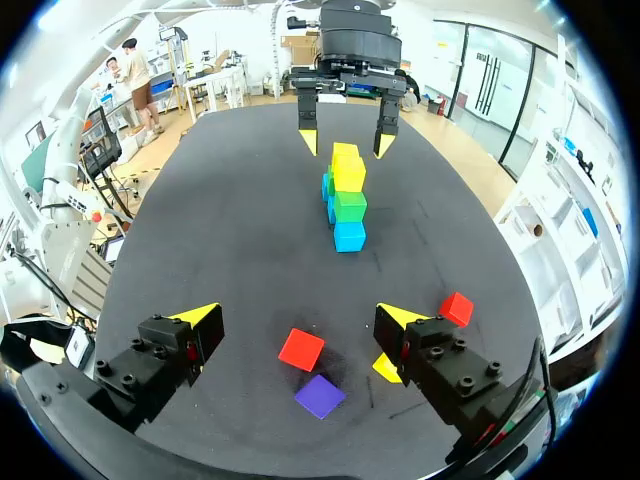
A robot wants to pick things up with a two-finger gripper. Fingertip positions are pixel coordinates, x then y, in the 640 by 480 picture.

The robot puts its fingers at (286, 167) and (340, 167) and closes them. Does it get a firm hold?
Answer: No

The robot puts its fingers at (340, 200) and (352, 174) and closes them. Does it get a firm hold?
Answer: No

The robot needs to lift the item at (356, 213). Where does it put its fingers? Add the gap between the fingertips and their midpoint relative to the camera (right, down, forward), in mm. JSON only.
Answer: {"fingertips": [[324, 186], [368, 187]], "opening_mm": 53, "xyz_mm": [47, -55, 242]}

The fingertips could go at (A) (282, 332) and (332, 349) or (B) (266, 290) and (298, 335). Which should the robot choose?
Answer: A

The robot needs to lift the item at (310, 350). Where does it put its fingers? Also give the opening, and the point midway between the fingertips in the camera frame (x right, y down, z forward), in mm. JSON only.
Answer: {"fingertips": [[277, 341], [327, 362]], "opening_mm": 52, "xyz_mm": [-4, 111, 174]}

